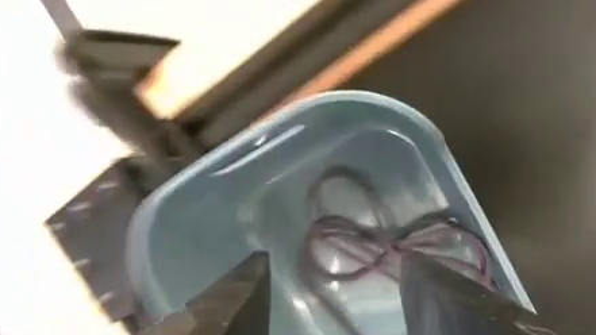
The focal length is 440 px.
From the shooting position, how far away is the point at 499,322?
0.219 ft

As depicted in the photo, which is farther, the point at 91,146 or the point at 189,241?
the point at 91,146

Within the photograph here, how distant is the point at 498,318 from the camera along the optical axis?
0.068m

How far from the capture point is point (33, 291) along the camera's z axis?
0.258 metres

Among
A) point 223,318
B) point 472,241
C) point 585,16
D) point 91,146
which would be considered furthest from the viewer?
point 91,146

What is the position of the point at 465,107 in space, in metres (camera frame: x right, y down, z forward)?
(0.060, -0.022, 0.159)

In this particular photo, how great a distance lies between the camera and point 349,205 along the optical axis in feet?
0.577

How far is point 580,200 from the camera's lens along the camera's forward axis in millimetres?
153

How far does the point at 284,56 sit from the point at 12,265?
0.713ft

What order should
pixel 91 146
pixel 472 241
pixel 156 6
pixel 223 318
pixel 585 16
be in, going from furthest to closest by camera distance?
pixel 91 146 > pixel 156 6 > pixel 472 241 > pixel 585 16 > pixel 223 318

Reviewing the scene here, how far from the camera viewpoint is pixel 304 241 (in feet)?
0.603

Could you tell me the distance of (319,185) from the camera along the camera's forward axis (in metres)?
0.177

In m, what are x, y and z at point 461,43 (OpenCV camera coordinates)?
(0.057, -0.043, 0.156)

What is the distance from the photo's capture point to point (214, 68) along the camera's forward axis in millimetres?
183

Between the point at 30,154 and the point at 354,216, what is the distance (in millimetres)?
179

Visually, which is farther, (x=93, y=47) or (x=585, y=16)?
(x=93, y=47)

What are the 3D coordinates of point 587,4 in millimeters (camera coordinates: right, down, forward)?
(92, -52, 142)

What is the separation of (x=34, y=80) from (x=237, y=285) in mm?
199

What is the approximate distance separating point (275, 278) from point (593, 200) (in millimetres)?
124

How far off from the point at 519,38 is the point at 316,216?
0.098 metres

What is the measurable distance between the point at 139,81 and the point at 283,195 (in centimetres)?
7.6

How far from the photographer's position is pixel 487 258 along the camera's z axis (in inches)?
6.51

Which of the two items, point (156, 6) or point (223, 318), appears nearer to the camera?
point (223, 318)
